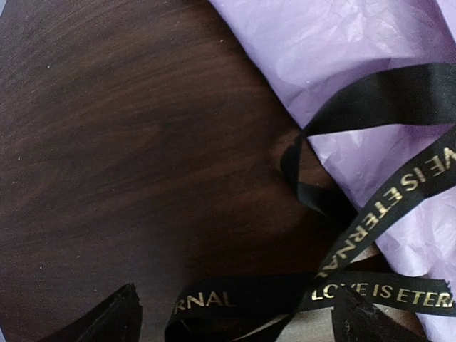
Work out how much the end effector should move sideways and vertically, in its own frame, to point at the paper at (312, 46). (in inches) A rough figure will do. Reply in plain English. The gripper should go 2in right and 4in up.
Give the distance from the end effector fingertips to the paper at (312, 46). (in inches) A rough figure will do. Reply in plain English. It measures 5in.
